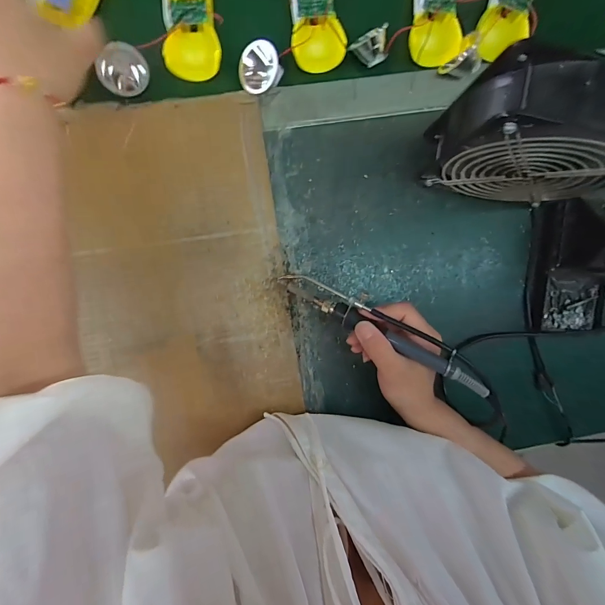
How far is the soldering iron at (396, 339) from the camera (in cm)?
29.7
